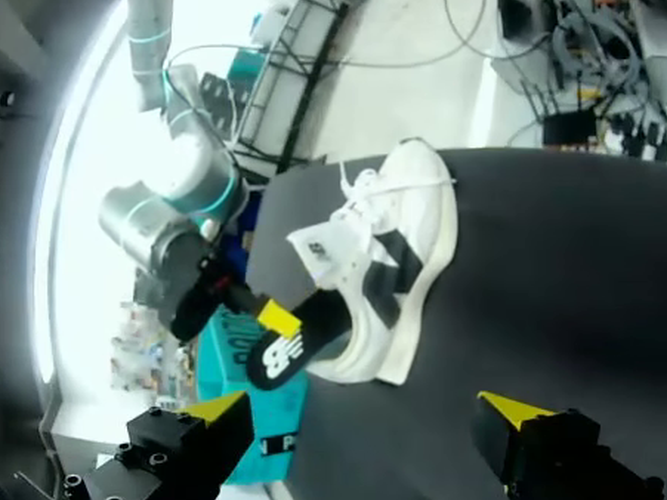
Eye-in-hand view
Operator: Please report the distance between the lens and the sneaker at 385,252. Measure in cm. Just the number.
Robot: 31.2
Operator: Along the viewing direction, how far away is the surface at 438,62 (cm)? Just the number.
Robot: 155.4
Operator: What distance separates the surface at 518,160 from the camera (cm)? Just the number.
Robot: 26.2
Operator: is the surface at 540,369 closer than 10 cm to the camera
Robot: no
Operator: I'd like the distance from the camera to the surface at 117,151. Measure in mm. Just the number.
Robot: 2421
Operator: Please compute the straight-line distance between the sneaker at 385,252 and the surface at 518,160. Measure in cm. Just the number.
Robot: 16.7
